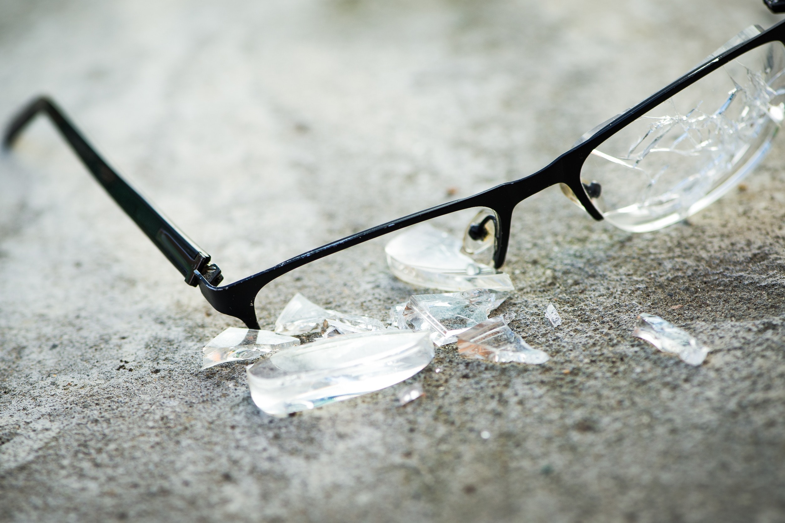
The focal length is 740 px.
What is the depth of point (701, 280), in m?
0.16
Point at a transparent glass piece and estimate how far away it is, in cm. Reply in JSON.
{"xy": [337, 368], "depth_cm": 14.1}
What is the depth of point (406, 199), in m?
0.21
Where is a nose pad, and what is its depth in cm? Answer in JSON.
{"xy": [481, 236], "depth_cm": 17.1}
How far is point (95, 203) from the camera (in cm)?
22.2
